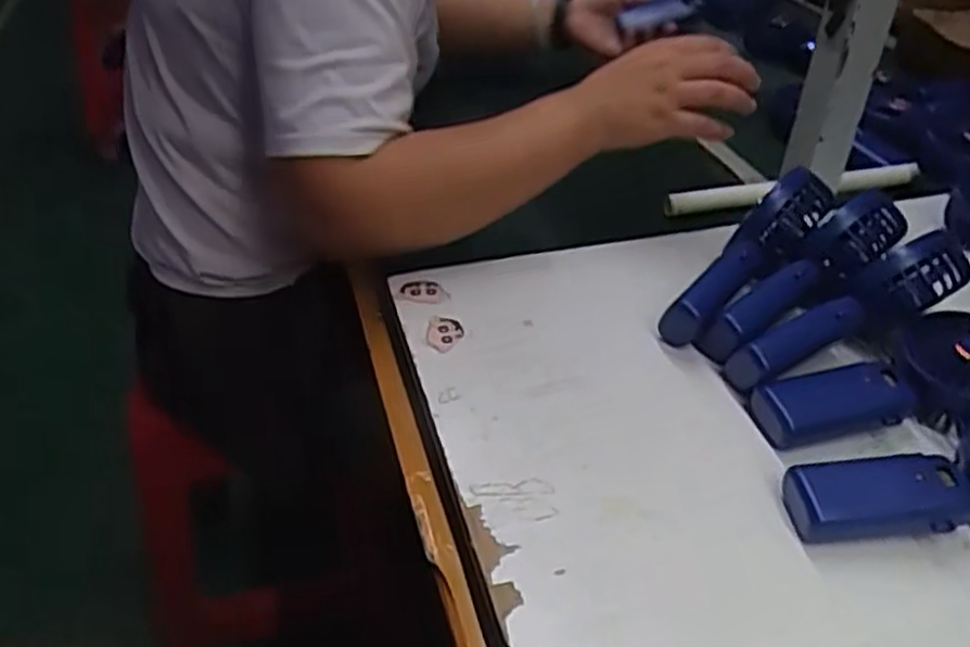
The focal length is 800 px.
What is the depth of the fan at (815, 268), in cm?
55.2
